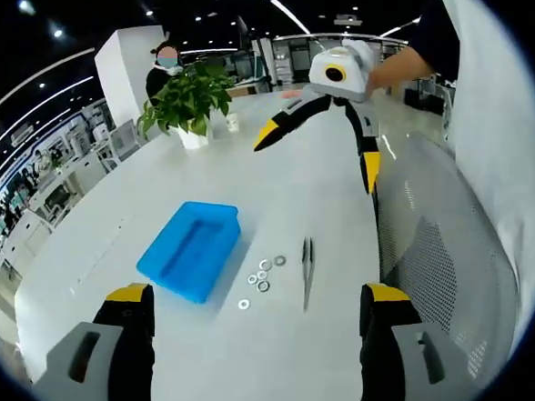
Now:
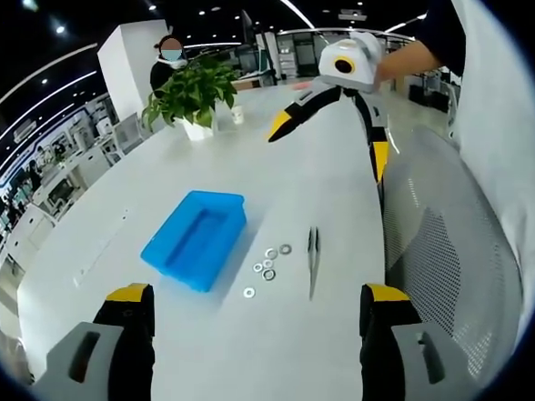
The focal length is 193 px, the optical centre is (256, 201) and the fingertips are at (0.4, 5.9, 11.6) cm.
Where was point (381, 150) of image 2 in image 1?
[372, 160]
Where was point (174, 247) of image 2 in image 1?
[169, 258]
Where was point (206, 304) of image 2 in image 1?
[203, 314]
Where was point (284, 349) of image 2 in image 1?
[280, 358]
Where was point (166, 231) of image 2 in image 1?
[161, 241]
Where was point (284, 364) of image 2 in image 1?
[280, 372]
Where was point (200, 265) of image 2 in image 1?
[195, 277]
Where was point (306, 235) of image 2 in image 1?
[300, 246]
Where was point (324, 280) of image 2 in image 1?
[319, 290]
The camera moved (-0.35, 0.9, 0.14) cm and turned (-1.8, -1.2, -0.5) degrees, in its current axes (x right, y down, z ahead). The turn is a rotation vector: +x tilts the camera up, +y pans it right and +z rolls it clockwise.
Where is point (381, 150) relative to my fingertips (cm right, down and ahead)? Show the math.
Same point in image 1: (372, 160)
Lens distortion: too large to triangulate
Estimated depth ≈ 18.9 cm
Right of the camera ≈ 15.0 cm
Down from the camera ≈ -6.1 cm
From the fingertips = (right, down, depth) − fingertips = (15.0, -6.1, 18.9) − (0.4, 5.9, 11.6) = (14.6, -12.0, 7.3) cm
Between the fingers? no
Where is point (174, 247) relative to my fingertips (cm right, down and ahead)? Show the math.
Same point in image 1: (169, 258)
Lens distortion: too large to triangulate
Estimated depth ≈ 32.6 cm
Right of the camera ≈ -15.1 cm
Down from the camera ≈ 8.6 cm
From the fingertips = (right, down, depth) − fingertips = (-15.1, 8.6, 32.6) − (0.4, 5.9, 11.6) = (-15.5, 2.7, 21.0) cm
Between the fingers? no
